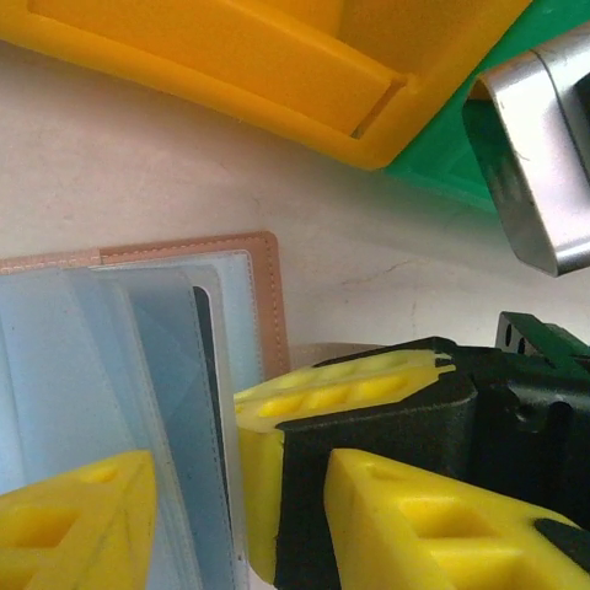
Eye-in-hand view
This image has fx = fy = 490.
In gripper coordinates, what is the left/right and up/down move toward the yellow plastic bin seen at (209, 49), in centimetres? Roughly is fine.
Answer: left: 1 cm, up: 7 cm
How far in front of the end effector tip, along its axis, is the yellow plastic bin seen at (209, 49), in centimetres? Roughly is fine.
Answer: 6 cm
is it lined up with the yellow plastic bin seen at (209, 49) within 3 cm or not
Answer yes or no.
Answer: no
